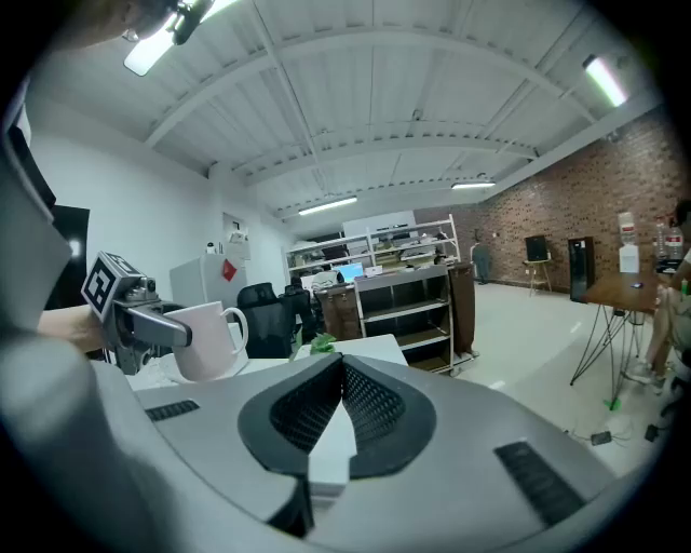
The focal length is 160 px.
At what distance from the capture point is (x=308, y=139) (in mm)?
1617

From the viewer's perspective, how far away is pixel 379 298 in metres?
1.636

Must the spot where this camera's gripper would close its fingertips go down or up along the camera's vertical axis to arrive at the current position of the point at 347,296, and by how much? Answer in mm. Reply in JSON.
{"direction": "down", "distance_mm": 120}

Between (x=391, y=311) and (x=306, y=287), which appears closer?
(x=391, y=311)

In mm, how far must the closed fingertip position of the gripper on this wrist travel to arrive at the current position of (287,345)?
1204

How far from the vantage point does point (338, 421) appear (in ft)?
1.302

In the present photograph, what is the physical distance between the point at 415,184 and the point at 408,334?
11.347 feet

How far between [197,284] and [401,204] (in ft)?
14.236

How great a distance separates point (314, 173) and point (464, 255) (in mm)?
5714

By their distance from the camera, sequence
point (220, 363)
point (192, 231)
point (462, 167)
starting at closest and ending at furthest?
point (220, 363), point (192, 231), point (462, 167)

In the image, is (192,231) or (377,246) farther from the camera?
(377,246)

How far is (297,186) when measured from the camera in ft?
9.278

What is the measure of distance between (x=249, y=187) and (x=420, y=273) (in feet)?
8.561

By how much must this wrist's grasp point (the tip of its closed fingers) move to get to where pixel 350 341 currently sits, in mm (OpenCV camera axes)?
(73, 386, 894)

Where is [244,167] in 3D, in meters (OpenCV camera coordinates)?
(-1.393, -1.546, 1.931)

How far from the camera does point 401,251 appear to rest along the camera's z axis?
11.439 feet

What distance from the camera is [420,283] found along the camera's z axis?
5.259 ft

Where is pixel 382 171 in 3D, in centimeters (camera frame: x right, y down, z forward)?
(81.6, -196.3, 276.4)

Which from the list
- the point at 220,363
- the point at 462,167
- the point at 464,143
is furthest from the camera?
the point at 462,167

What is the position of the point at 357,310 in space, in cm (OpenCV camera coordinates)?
(13.6, 28.1, 122.1)

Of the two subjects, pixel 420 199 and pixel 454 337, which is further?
pixel 420 199

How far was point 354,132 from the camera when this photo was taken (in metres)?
1.704

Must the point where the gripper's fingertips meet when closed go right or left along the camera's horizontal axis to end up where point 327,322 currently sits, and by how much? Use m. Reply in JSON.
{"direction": "left", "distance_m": 0.094}

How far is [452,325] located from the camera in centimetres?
116.7

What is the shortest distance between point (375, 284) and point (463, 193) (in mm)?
4668

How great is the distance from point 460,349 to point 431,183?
3677mm

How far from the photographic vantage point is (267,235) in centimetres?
313.4
